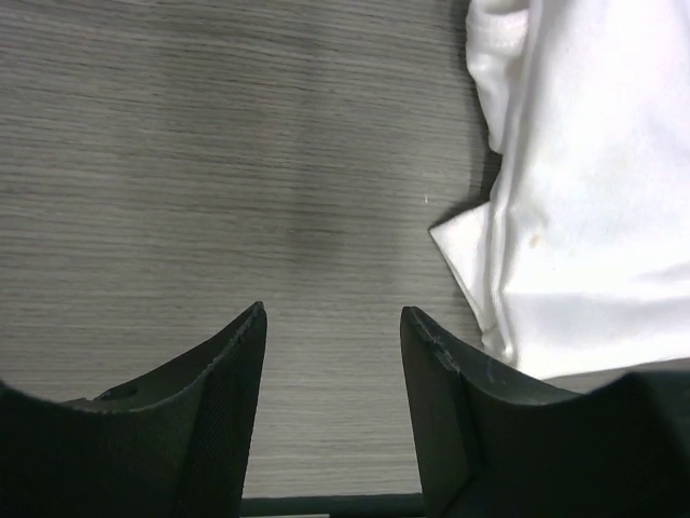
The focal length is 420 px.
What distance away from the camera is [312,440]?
8.67 inches

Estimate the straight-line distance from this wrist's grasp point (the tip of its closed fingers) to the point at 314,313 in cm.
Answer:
4.7

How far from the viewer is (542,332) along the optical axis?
0.181 m

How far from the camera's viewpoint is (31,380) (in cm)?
18.6

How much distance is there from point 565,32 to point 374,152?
3.01 inches

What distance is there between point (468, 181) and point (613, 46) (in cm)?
6.8

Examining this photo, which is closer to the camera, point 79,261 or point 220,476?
point 220,476

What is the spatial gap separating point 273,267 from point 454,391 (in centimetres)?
11.8

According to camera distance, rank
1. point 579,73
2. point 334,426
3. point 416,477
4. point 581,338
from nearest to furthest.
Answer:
point 579,73 → point 581,338 → point 334,426 → point 416,477

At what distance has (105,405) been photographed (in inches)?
2.56

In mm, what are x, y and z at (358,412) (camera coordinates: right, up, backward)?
(6, -78, -218)

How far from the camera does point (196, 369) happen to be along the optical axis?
0.088m

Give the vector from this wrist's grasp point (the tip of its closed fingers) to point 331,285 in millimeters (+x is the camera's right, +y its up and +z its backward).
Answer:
(-3, 7, -42)

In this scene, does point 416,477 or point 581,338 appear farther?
point 416,477

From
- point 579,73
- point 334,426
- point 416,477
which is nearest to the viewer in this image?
point 579,73

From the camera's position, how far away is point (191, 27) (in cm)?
14.9

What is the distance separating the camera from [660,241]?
181 mm

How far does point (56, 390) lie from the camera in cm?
19.0

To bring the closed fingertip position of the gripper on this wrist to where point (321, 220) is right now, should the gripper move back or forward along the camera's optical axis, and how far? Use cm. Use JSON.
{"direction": "forward", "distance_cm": 3.1}

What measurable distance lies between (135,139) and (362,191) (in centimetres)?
9.1

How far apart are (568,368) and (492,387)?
0.134m

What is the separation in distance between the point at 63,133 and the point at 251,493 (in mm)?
194

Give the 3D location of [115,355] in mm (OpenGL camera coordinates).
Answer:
(-103, -42, -188)

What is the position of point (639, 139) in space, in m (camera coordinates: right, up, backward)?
(0.110, 0.045, -0.156)

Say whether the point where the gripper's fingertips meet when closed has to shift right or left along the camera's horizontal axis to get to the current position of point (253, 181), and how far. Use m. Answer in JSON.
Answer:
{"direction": "left", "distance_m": 0.034}

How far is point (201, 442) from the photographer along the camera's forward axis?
0.077 meters
